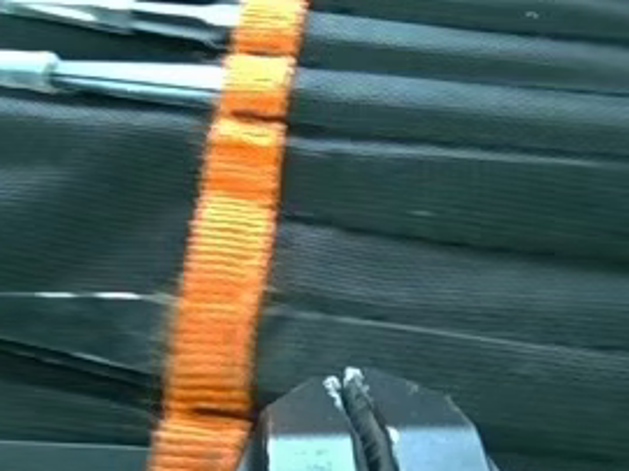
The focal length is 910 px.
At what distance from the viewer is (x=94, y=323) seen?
110mm

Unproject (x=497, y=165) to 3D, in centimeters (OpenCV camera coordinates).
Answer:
(2.5, -0.9, 12.7)

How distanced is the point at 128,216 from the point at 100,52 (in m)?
0.034

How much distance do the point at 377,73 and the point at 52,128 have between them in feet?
0.165

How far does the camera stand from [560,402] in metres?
0.107

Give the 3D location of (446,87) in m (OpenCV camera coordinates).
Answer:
(0.020, -0.023, 0.148)

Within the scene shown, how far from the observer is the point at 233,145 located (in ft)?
0.431

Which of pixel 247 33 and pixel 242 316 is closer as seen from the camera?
pixel 242 316

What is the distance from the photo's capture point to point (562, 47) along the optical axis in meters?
0.159

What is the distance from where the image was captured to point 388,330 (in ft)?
0.374

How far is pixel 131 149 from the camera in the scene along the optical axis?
0.427 feet

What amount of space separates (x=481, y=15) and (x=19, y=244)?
3.59 inches

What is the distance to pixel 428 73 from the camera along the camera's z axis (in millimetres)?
154

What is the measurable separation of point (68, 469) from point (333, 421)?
3.6cm

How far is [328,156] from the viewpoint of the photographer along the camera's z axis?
0.130 meters

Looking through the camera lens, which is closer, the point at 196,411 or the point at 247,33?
the point at 196,411

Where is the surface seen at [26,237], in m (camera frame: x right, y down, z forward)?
(-0.038, 0.000, 0.120)

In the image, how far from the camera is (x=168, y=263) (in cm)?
12.0

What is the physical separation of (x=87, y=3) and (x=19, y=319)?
6.0cm
